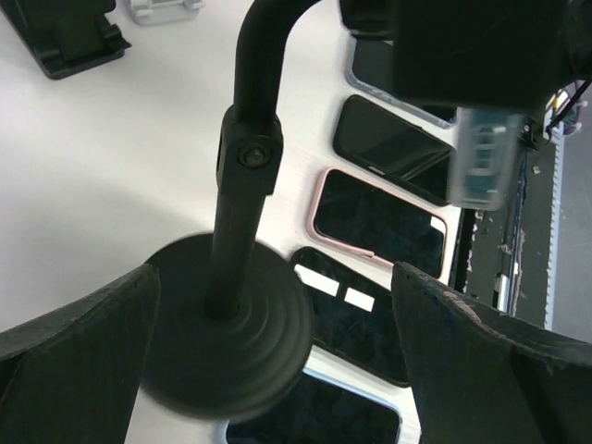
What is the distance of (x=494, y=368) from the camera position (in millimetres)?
80

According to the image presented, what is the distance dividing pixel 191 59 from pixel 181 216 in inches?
6.03

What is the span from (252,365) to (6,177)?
228 mm

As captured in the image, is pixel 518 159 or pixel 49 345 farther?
pixel 518 159

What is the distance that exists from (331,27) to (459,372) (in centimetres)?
43.5

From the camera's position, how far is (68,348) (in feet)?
0.269

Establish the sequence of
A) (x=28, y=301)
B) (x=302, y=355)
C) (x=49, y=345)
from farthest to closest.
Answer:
1. (x=28, y=301)
2. (x=302, y=355)
3. (x=49, y=345)

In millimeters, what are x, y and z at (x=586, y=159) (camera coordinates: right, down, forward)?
(405, -87, 571)

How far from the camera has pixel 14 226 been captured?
27.7cm

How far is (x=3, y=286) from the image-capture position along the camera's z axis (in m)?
0.265

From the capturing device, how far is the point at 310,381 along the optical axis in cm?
32.1

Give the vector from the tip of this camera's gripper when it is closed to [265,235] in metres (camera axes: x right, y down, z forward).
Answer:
(-0.019, -0.007, 0.202)

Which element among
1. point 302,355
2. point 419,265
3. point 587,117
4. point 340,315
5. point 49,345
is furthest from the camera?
point 587,117

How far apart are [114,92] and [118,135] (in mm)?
40

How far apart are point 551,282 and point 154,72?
1.602ft

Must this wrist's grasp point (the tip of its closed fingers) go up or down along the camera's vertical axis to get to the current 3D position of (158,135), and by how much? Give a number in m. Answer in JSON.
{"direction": "up", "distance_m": 0.093}

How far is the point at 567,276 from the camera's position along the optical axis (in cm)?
49.2

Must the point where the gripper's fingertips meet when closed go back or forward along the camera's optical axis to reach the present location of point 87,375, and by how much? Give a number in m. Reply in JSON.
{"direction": "back", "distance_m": 0.059}

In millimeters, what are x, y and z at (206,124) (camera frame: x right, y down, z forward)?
(-81, -88, 357)

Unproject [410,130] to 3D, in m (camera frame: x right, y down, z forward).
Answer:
(0.124, -0.099, 0.442)

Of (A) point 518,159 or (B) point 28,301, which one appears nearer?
(B) point 28,301

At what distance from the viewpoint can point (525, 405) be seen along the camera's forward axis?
71mm

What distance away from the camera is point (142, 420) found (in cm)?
27.6

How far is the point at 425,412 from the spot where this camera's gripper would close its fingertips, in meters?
0.067

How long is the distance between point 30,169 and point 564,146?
631 millimetres

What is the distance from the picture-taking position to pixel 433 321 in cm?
11.1

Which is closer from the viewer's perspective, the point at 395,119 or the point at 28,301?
the point at 28,301
